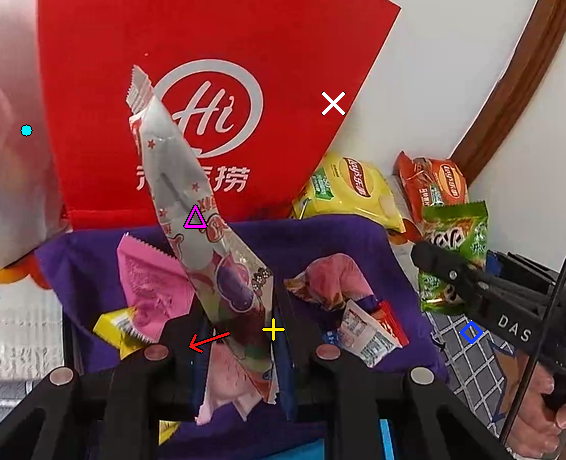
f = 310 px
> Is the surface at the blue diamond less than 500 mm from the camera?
yes
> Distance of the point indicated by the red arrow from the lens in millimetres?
about 81 mm
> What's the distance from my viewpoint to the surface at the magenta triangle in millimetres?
about 88 mm
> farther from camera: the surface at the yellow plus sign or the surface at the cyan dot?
the surface at the cyan dot
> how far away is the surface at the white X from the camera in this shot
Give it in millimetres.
about 227 mm
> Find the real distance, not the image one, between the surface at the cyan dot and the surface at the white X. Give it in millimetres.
about 262 mm
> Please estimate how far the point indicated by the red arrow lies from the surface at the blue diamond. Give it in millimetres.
about 430 mm
